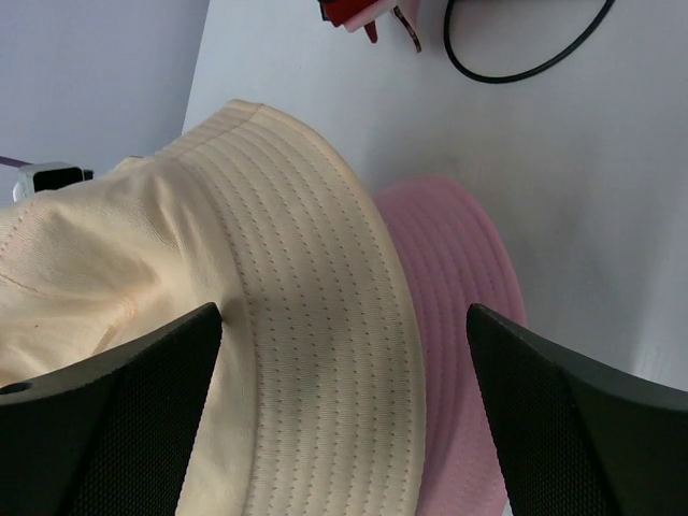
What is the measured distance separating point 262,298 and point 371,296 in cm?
3.9

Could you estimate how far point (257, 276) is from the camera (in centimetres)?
15.3

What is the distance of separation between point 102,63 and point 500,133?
0.66 metres

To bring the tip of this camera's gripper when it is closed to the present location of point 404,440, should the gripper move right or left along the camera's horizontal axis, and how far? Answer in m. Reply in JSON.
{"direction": "right", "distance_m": 0.023}

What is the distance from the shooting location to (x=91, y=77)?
0.68m

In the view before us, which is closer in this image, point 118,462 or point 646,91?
point 118,462

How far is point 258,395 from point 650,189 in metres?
0.27

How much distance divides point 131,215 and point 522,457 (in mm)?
158

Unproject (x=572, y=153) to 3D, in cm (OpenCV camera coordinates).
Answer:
(16.6, -7.4, 30.3)

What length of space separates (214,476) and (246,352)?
1.82 inches

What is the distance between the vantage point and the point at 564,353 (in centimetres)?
9.5

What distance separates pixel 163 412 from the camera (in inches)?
4.08

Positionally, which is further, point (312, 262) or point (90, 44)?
point (90, 44)

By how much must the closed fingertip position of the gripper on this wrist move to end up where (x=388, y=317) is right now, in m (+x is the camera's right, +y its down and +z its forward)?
(0.017, 0.006, 0.004)

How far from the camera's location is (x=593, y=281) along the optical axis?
0.28 metres

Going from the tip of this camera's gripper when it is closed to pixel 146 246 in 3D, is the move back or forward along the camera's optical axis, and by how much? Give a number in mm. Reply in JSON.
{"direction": "forward", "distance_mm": 21}

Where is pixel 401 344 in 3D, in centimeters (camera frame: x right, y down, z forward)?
(2.1, 3.2, 15.2)

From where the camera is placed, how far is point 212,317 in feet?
0.46

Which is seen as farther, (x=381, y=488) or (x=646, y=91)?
(x=646, y=91)

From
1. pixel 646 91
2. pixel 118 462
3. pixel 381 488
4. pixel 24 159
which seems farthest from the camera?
pixel 24 159

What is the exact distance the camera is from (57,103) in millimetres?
658

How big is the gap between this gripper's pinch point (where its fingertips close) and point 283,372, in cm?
3.1

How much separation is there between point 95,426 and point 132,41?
0.81m

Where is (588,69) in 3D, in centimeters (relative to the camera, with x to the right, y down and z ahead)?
(17.9, -13.5, 30.3)

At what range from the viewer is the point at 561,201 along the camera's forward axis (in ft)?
1.00

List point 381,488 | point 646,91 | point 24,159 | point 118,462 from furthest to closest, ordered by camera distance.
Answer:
1. point 24,159
2. point 646,91
3. point 381,488
4. point 118,462

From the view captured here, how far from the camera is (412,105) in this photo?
40.7 cm
